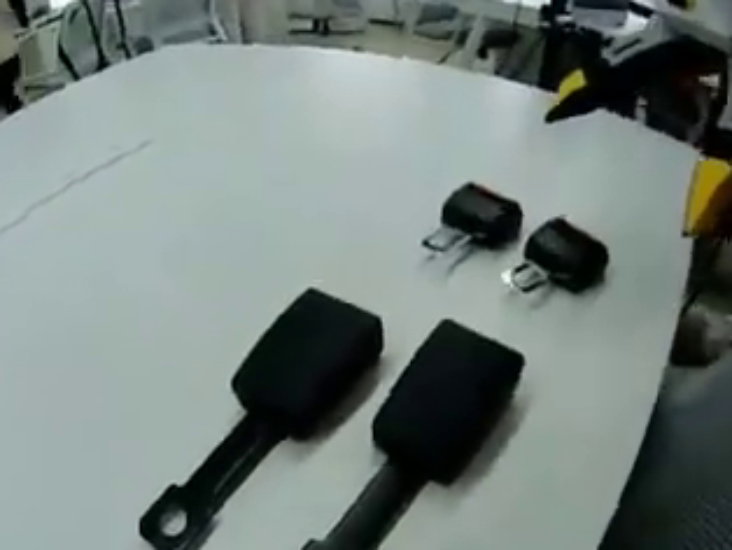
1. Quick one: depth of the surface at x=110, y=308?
29.8 cm
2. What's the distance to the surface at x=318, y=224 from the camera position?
36.3 cm
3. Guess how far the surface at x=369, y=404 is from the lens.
24.4 cm
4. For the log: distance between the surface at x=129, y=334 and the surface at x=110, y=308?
3.3 cm
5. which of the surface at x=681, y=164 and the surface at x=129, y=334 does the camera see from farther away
the surface at x=681, y=164
